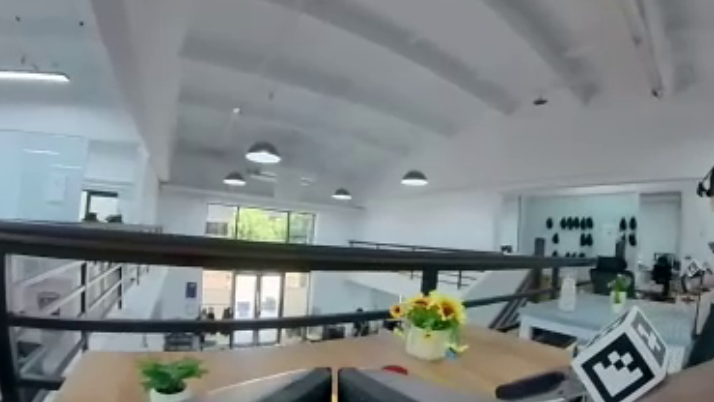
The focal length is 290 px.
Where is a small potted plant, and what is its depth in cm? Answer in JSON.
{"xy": [431, 319], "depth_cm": 67.7}
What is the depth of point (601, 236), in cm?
438.6
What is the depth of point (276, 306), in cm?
691.9
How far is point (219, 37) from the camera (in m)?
3.462
